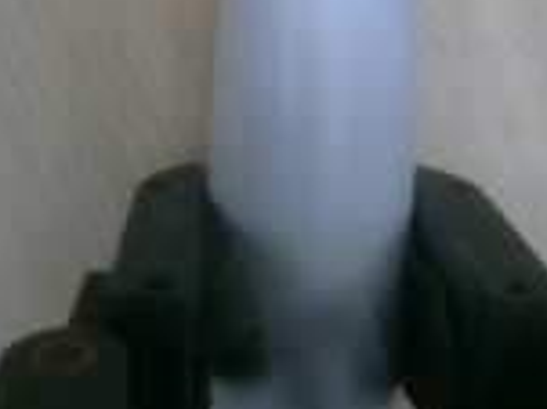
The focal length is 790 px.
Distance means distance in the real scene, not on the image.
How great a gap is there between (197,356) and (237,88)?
0.092 feet

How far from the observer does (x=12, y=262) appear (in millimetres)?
114

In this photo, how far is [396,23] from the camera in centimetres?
8.2

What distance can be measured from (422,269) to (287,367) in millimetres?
18

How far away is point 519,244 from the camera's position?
0.268 ft

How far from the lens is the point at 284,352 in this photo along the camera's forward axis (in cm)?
8.6

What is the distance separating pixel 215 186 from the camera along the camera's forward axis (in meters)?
0.088

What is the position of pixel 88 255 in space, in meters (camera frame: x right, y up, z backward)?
(-0.027, -0.007, -0.114)

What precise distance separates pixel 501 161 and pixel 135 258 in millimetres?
62

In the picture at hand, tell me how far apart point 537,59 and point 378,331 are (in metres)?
0.049

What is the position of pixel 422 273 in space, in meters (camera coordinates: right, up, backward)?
(0.016, -0.007, -0.086)

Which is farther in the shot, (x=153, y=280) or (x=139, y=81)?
(x=139, y=81)

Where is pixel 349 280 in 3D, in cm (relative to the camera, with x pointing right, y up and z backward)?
(0.8, -0.8, -8.5)

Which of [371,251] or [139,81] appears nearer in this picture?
[371,251]

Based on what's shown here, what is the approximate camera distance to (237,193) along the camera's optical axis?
85 millimetres

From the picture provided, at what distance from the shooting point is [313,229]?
0.083 meters

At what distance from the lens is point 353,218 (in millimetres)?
83

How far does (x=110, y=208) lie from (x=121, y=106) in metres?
0.015

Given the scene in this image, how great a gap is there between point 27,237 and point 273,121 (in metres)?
0.049

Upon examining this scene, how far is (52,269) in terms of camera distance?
0.376 ft
